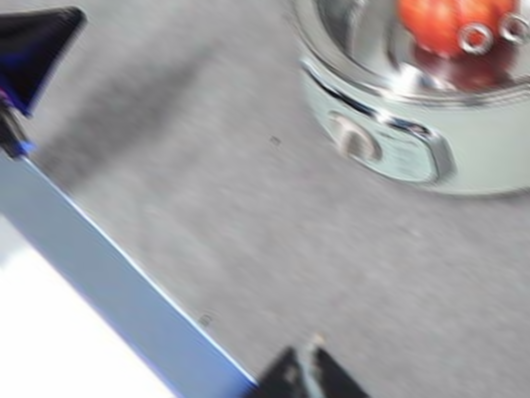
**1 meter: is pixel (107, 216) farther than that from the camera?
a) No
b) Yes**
a) No

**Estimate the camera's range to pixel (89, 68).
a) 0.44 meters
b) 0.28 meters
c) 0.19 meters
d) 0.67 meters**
d) 0.67 meters

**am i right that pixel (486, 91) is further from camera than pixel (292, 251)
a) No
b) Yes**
a) No

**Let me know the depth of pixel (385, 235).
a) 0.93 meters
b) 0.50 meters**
b) 0.50 meters

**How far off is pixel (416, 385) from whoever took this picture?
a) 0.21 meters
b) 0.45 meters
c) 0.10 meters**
b) 0.45 meters

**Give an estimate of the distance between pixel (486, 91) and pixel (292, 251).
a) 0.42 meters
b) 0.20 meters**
b) 0.20 meters

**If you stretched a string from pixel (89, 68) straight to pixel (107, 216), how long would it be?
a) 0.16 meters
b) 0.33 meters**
a) 0.16 meters

